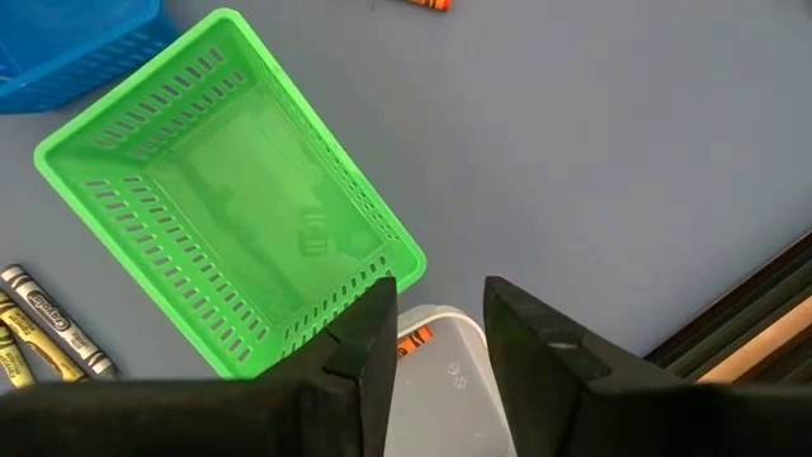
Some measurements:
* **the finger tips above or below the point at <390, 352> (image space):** above
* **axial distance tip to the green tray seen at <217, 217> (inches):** 5.3
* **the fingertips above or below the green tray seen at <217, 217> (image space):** below
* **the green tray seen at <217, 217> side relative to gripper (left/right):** left
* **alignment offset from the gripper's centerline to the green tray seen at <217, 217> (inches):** left 4.8 and down 0.9
